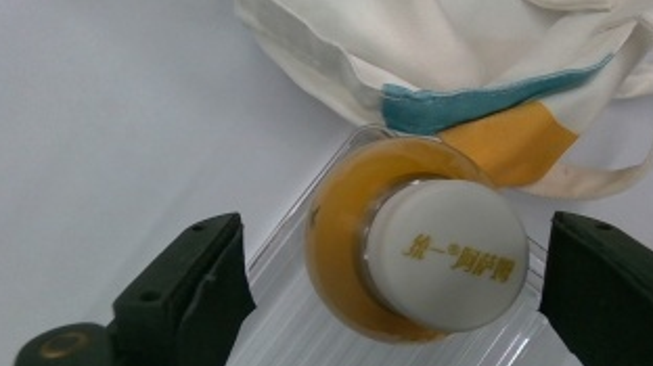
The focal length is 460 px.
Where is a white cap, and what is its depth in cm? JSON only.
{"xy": [444, 245], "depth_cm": 8.4}
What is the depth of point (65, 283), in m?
0.241
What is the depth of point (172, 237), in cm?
24.6
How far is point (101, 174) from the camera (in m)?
0.242
